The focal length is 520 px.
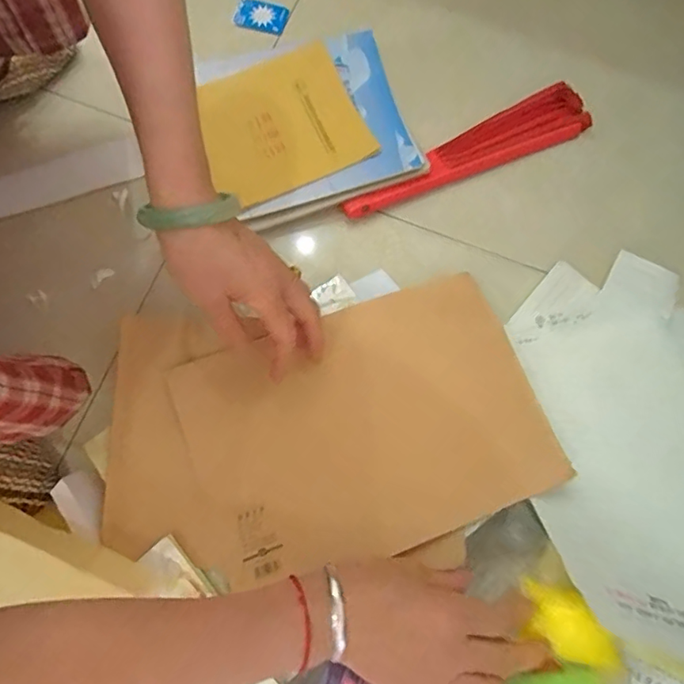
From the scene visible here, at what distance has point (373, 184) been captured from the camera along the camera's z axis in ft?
1.681

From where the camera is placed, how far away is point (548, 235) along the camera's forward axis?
1.768 ft

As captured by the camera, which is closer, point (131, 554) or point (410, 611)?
point (410, 611)

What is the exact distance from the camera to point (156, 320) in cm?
46.3

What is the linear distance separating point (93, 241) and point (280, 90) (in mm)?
247

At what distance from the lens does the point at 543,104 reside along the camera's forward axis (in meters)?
0.554

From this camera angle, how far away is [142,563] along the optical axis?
1.305ft

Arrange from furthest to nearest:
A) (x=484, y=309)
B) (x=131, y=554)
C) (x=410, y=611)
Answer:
(x=484, y=309)
(x=131, y=554)
(x=410, y=611)

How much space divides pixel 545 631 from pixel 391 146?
0.439 meters

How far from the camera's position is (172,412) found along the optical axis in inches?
16.87

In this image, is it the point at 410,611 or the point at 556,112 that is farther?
the point at 556,112

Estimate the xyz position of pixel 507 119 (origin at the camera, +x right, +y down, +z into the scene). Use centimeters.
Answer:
(17.5, -23.7, 55.5)

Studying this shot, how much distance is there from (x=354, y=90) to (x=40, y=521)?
19.70 inches

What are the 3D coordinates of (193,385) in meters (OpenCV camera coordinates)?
(-0.123, 0.036, 0.433)

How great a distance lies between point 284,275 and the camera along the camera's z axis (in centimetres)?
38.9

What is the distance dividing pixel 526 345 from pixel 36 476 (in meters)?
0.457

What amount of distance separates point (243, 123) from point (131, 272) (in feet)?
0.638

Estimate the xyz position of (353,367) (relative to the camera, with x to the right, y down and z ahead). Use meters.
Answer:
(0.010, 0.022, 0.444)

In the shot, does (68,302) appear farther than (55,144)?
No

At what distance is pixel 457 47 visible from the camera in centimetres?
63.4

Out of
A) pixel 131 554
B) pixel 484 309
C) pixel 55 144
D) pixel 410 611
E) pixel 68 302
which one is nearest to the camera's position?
pixel 410 611

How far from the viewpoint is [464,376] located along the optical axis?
44.2 cm

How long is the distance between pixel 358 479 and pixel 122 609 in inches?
7.67
